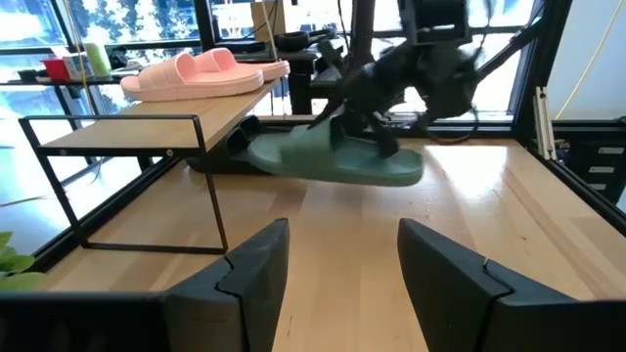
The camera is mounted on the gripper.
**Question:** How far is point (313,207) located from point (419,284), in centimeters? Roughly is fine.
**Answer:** I get 40 cm.

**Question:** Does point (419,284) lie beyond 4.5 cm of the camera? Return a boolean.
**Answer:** true

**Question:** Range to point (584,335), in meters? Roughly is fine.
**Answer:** Looks like 0.04 m.

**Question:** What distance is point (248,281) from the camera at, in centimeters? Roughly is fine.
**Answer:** I'd say 6 cm.

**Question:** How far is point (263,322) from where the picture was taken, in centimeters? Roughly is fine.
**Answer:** Point (263,322) sits about 8 cm away.

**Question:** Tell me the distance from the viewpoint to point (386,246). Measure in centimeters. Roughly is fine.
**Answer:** 40 cm or so.

